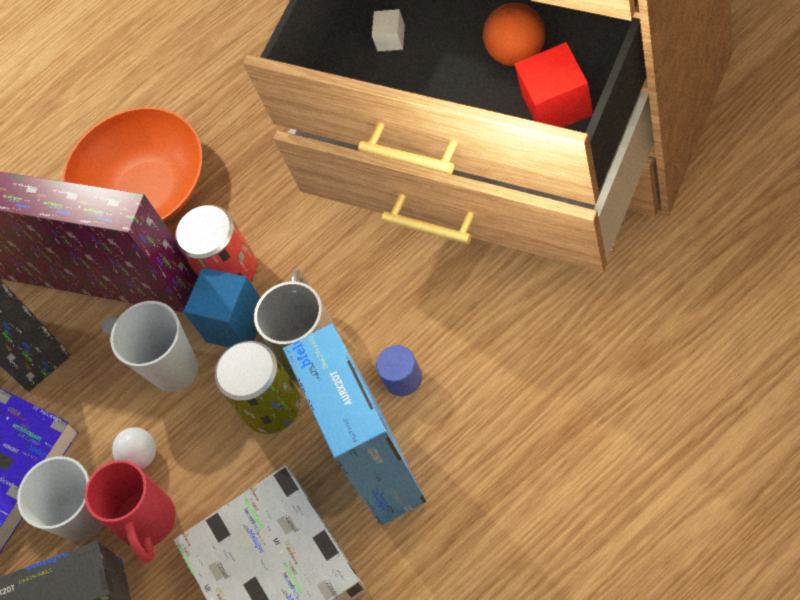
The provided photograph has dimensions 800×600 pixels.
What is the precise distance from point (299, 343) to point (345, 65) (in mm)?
324

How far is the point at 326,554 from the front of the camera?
1643 mm

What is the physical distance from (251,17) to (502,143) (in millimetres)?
713

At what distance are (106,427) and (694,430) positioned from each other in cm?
70.7

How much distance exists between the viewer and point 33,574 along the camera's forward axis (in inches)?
65.51

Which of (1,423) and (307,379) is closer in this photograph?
(307,379)

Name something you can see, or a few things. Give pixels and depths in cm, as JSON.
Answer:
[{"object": "block", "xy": [388, 30], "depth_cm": 163.1}, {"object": "can", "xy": [258, 387], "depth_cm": 167.4}]

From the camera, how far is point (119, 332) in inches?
69.53

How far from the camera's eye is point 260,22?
2.06 meters

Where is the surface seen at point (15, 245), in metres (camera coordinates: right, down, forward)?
(-0.474, -0.067, 1.829)

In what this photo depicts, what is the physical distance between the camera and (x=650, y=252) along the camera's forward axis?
1.77m

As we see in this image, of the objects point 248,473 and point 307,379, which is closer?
point 307,379

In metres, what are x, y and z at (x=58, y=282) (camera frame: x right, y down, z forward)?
(-0.438, -0.022, 1.903)

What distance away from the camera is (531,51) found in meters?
1.57

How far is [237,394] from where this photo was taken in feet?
5.50

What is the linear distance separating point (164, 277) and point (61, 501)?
0.29 metres

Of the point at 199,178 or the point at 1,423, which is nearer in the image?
the point at 1,423

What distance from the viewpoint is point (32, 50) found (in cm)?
213.0
